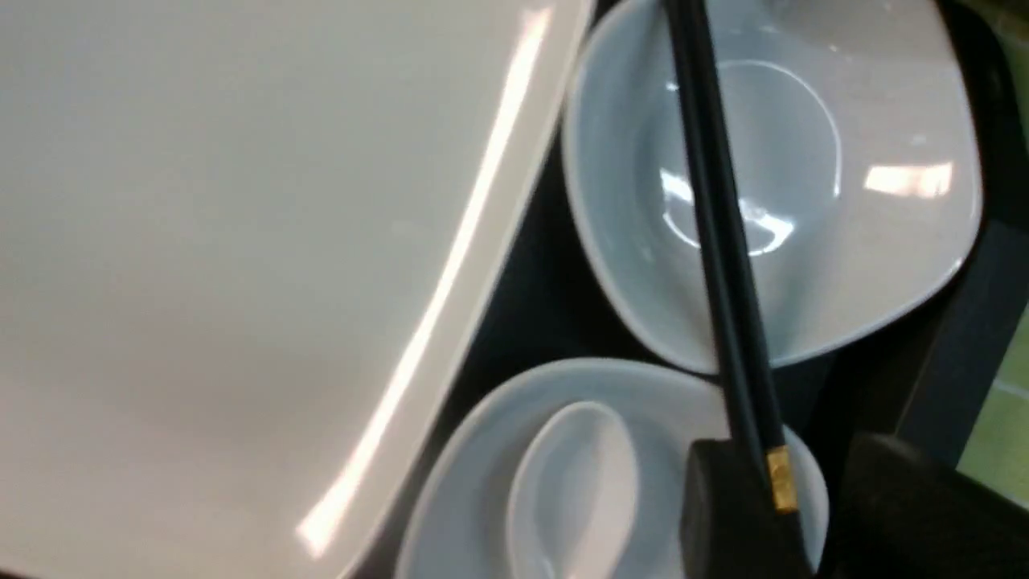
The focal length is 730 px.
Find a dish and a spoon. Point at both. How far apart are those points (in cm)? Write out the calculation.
Dish: pixel (855, 155), depth ~ 25.5 cm
Spoon: pixel (573, 499), depth ~ 24.1 cm
Gap in the image plane ~ 15.3 cm
Depth gap = 25.5 - 24.1 = 1.4 cm
Total distance = sqrt(gap in the image plane**2 + depth gap**2) = sqrt(15.3**2 + 1.4**2) = 15.4 cm
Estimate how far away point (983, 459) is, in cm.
28.2
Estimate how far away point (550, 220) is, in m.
0.247
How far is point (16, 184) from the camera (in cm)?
22.5
